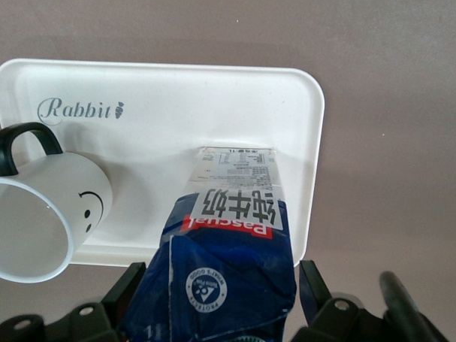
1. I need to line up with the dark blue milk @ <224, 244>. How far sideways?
Right 0.3 cm
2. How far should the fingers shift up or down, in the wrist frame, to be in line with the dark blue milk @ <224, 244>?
Up 2.7 cm
